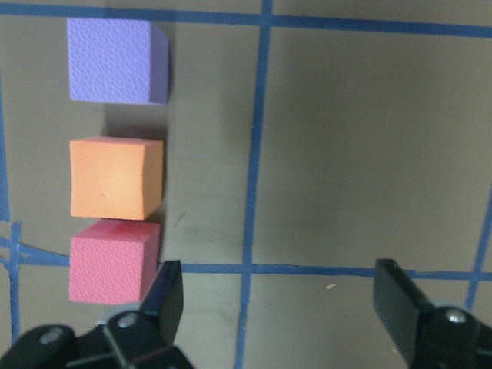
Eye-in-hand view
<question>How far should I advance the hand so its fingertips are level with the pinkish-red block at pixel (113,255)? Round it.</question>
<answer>13 cm</answer>
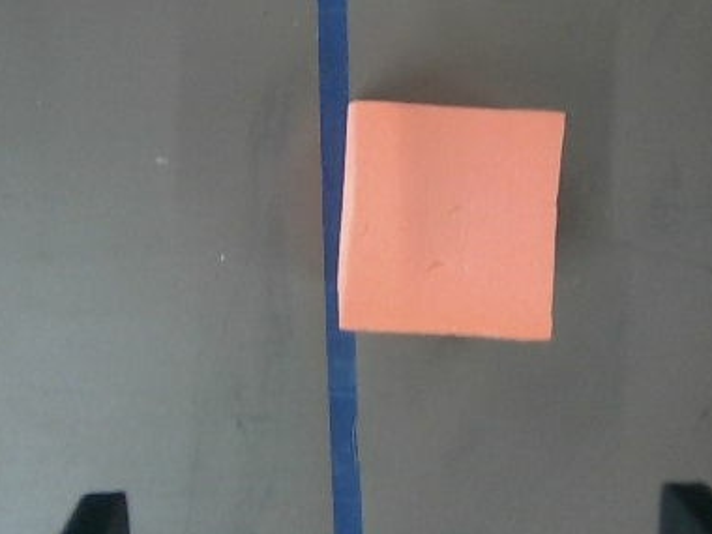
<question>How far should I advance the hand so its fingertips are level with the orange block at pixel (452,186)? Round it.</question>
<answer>8 cm</answer>
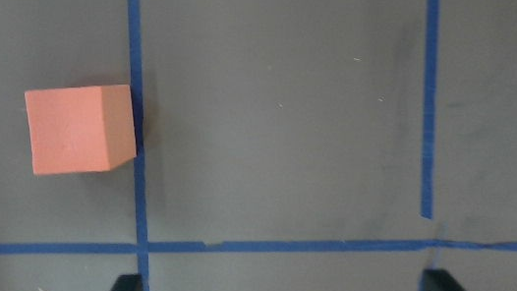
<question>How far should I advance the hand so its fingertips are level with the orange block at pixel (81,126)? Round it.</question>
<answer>17 cm</answer>
